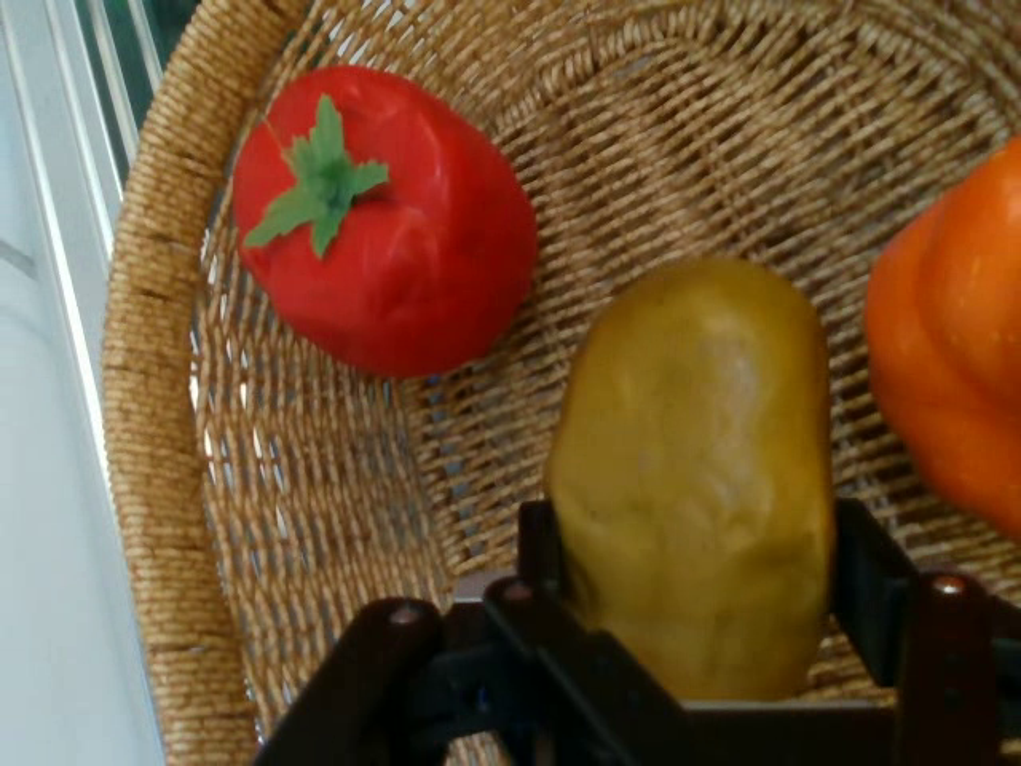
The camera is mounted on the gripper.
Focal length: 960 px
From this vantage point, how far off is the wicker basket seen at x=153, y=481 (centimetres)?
24 cm.
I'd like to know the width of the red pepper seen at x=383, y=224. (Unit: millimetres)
77 mm.
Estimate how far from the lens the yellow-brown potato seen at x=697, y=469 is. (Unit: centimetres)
16 cm.
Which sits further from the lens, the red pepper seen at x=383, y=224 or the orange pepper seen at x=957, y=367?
The red pepper.
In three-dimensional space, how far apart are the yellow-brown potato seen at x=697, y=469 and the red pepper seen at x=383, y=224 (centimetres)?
9 cm.
